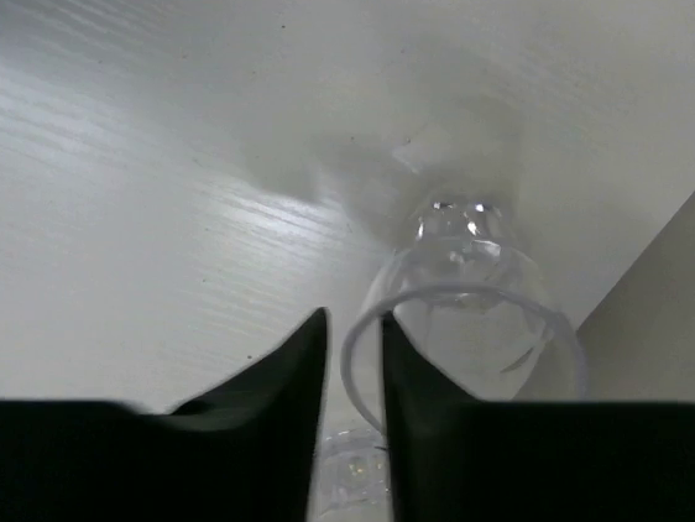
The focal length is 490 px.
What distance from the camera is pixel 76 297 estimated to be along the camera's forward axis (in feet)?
0.611

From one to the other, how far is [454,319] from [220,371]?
0.103 meters

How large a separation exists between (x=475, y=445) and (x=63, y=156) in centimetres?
16.6

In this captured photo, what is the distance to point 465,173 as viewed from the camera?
174 mm

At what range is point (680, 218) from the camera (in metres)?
0.193

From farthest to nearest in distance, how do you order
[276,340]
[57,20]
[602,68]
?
1. [276,340]
2. [602,68]
3. [57,20]

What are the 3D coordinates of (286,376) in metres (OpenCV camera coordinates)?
(-0.011, 0.022, 0.092)

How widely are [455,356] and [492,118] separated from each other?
10.4cm

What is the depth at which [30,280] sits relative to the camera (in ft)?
0.592

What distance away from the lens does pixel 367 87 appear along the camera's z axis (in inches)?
6.08

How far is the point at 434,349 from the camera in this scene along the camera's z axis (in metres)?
0.210

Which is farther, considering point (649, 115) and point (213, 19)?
point (649, 115)

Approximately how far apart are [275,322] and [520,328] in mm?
105

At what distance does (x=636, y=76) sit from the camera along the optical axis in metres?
0.160

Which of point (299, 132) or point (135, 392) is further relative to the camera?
point (135, 392)

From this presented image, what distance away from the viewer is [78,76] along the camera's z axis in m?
0.145

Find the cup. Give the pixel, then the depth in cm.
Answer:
(474,322), 20.2 cm

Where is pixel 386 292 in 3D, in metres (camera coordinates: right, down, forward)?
(0.016, 0.013, 0.194)
